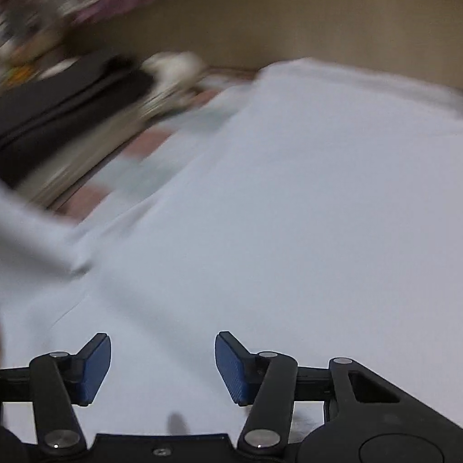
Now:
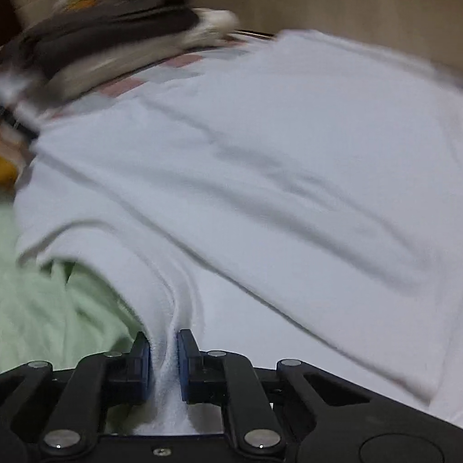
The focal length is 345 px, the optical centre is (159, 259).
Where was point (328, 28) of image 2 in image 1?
[315, 56]
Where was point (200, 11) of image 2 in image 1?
[152, 63]
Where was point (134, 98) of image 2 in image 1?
[100, 236]
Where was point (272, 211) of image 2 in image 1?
hidden
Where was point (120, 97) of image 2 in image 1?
[84, 230]
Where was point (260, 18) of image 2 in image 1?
[227, 52]
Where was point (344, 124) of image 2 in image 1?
[383, 259]
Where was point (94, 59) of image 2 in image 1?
[41, 171]
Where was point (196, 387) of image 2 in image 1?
on the gripper
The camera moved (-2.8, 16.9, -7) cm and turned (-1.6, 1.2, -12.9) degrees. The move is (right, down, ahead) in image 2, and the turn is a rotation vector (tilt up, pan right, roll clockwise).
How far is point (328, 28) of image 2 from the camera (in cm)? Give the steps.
Same point in image 1: (315, 56)
Lens distortion: too large to triangulate
Depth by eye ≈ 45.9 cm
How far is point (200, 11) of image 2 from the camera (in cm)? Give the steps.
Same point in image 1: (152, 63)
Lens distortion: too large to triangulate
Depth by eye ≈ 54.5 cm
